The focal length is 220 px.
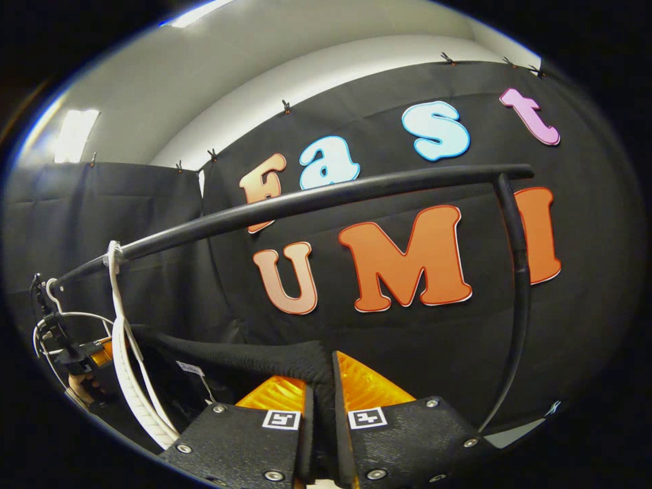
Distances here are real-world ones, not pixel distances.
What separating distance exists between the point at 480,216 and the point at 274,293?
32.82 inches

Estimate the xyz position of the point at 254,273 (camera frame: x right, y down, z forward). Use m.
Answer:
(-0.327, 0.149, 0.944)

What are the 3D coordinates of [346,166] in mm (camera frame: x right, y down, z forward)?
(72, -316, 723)

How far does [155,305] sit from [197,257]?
1.246ft

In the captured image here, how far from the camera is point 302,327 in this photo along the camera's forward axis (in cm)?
83.1

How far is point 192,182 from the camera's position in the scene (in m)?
1.141

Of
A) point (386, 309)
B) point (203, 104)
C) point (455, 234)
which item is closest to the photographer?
point (455, 234)

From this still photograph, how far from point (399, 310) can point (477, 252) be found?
324 millimetres

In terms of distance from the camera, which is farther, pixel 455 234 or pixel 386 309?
pixel 386 309

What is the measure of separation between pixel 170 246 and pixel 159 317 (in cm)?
96.6

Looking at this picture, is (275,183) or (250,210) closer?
(250,210)

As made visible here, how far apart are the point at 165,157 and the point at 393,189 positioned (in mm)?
2931

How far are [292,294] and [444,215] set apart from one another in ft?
2.109

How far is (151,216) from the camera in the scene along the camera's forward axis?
0.867m

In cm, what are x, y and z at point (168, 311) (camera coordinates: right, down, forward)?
(-77.0, 36.7, 81.1)

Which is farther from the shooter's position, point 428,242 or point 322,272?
point 322,272

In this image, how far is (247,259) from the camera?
963mm

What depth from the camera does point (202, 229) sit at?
0.163m

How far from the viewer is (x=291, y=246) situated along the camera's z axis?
2.700 ft

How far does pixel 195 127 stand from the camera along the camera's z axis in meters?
1.712

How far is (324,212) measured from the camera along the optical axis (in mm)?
765

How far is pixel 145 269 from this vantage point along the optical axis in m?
0.790

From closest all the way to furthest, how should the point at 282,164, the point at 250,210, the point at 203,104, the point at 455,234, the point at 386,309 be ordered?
the point at 250,210, the point at 455,234, the point at 386,309, the point at 282,164, the point at 203,104
